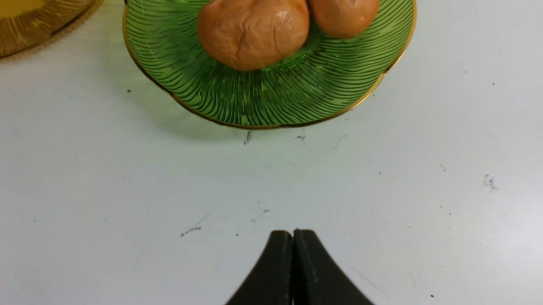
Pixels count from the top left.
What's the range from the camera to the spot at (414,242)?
30.9 cm
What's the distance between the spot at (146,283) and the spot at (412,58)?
29.8 cm
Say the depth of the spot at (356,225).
31.2 cm
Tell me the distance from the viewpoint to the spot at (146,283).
30.0 cm
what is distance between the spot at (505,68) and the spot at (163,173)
31.8 cm
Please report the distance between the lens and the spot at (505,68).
35.0 cm
